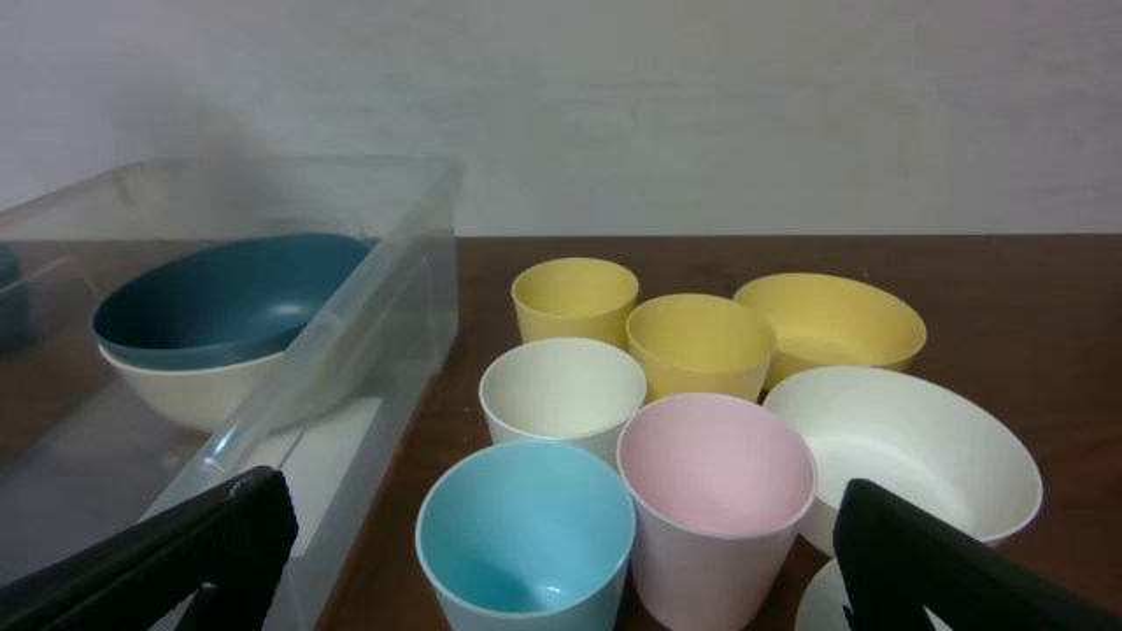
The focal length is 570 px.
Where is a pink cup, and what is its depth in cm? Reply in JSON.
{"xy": [719, 472], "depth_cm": 26.0}
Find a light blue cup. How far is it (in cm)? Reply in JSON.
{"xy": [528, 509], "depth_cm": 24.4}
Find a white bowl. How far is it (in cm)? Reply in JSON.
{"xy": [894, 432], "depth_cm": 32.2}
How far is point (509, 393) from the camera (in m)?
0.289
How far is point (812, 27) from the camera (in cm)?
50.3
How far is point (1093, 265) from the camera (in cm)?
51.7
